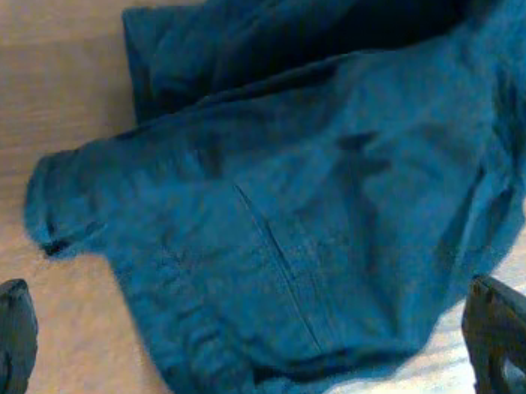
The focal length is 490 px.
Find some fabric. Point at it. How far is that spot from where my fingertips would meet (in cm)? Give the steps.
Where the fingertips would meet: pixel (248, 305), depth ~ 9.5 cm
Fabric: pixel (254, 216), depth ~ 28.5 cm
Ahead = object depth - fingertip depth = 28.5 - 9.5 = 19.0 cm
Right of the fingertips ~ 0.1 cm
Down from the fingertips ~ 1.5 cm
Total distance = sqrt(ahead**2 + right**2 + down**2) = sqrt(19.0**2 + 0.1**2 + 1.5**2) = 19.1 cm
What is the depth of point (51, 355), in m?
0.265
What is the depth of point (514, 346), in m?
0.078
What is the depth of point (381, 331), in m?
0.299
